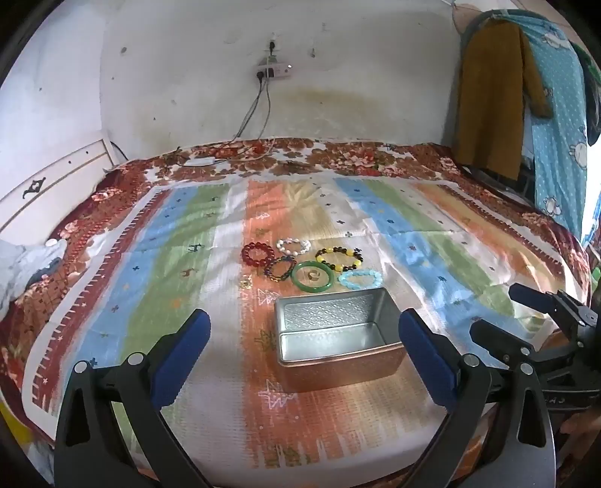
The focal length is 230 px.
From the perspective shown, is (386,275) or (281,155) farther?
(281,155)

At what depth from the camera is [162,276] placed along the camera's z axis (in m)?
0.38

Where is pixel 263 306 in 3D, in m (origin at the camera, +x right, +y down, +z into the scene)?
(-0.063, 0.090, 0.341)

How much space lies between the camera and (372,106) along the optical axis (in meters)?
1.06

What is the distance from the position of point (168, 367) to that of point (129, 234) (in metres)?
0.60

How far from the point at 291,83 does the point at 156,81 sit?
2.334ft

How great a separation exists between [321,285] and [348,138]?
1.04 metres

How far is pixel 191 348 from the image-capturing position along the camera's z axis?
8.7cm

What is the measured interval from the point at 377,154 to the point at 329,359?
1.10 metres

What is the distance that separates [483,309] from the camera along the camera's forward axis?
323 mm

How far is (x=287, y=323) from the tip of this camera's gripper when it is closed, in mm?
172

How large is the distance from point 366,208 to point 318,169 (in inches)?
14.87

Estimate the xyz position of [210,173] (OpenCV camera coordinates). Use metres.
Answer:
(-0.395, -0.313, 0.875)

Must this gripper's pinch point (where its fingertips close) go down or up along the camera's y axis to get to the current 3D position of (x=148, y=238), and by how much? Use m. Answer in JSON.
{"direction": "up", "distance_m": 0.057}

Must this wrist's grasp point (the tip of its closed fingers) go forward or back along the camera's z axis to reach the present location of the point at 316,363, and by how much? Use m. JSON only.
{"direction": "forward", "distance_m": 0.065}

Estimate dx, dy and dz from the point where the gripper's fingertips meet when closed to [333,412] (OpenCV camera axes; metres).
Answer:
(0.032, 0.143, 0.072)

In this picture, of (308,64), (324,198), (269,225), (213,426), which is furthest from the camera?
(308,64)

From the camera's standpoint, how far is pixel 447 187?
924 mm

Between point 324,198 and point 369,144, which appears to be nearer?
point 324,198

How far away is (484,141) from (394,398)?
135.3 centimetres

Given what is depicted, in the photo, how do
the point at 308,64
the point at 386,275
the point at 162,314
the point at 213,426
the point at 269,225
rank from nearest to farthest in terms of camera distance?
1. the point at 213,426
2. the point at 162,314
3. the point at 386,275
4. the point at 269,225
5. the point at 308,64

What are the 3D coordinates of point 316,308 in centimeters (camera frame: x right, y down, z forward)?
(1.5, 7.6, 28.3)

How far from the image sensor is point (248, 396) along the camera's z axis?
8.45 inches

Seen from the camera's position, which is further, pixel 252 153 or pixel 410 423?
pixel 252 153

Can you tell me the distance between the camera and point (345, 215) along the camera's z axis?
0.59 m

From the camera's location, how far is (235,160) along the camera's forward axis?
95.4cm

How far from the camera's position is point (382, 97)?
1029 mm
